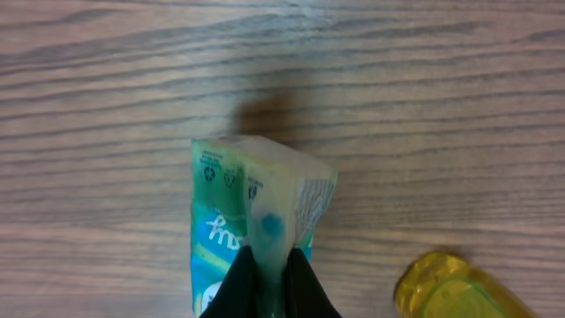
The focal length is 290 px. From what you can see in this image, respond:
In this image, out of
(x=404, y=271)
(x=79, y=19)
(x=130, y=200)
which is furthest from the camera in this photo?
(x=404, y=271)

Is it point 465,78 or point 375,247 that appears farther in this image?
point 375,247

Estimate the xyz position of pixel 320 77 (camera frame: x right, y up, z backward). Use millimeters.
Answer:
(21, 43, -153)

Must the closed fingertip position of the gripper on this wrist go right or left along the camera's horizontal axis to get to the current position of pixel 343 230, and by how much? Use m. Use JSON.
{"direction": "right", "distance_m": 0.040}

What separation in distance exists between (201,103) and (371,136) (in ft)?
0.32

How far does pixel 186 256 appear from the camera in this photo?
0.18 meters

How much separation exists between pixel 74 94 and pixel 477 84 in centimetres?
21.8

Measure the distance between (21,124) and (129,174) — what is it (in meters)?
0.06

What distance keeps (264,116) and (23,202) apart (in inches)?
5.94

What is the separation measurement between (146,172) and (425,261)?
18.3 centimetres

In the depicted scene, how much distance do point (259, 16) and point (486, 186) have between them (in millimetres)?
167

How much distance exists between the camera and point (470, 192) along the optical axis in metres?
0.17

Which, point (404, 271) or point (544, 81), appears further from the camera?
point (404, 271)

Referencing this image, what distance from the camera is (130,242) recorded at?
0.581ft

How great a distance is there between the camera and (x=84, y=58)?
14.6 cm

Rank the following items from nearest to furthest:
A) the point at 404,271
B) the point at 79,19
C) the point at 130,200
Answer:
the point at 79,19, the point at 130,200, the point at 404,271

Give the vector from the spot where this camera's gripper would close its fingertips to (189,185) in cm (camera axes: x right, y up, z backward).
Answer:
(-5.3, 1.9, -7.3)

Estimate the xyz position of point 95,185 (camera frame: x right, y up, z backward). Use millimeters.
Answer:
(-107, -16, -165)

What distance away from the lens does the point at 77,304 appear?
18.9 cm

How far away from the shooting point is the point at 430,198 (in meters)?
0.18

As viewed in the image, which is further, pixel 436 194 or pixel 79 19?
pixel 436 194

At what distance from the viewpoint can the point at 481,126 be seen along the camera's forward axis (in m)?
0.16

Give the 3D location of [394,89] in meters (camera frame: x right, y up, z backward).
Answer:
(0.062, 0.037, -0.156)

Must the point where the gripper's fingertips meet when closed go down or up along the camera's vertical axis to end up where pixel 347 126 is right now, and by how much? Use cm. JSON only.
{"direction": "up", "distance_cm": 5.2}

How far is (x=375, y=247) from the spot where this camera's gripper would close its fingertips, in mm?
112

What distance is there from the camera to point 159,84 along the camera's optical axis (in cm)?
15.1

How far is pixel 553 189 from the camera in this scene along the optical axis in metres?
0.18
